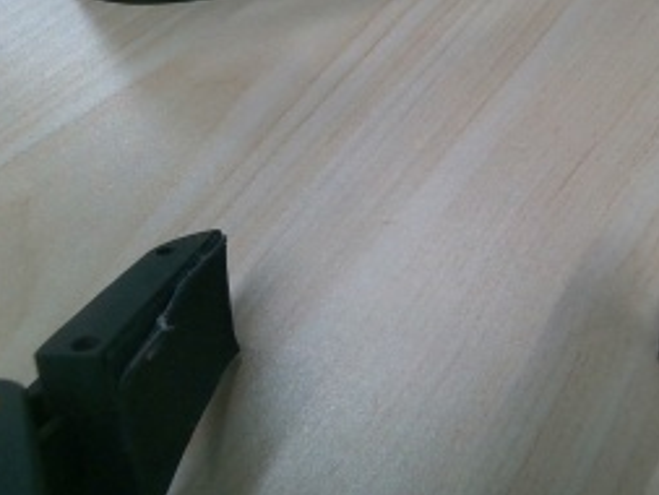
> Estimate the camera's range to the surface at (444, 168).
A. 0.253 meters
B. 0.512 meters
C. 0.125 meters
C
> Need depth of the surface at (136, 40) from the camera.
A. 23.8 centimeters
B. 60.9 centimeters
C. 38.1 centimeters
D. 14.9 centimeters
D
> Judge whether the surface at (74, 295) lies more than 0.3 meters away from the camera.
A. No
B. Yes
A
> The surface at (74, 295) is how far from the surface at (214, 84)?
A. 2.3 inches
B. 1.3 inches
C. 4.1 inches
A
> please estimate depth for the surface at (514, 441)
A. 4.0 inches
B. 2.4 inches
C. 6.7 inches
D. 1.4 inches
A
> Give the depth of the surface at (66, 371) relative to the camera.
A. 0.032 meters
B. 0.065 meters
B
